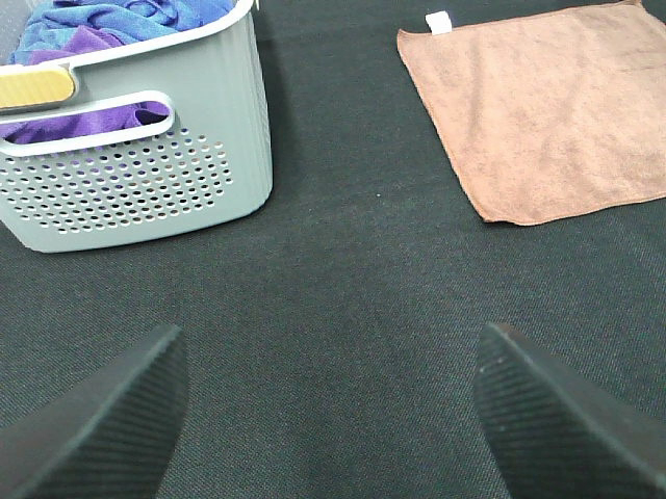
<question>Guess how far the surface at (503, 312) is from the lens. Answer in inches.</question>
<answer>15.7 in.</answer>
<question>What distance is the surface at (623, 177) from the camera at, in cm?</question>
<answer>48.7 cm.</answer>
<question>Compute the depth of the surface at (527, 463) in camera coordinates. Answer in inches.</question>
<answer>3.8 in.</answer>
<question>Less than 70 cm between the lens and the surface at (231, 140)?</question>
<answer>Yes.</answer>
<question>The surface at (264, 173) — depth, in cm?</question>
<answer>45.7 cm.</answer>
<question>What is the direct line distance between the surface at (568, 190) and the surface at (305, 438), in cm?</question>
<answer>32.4 cm.</answer>
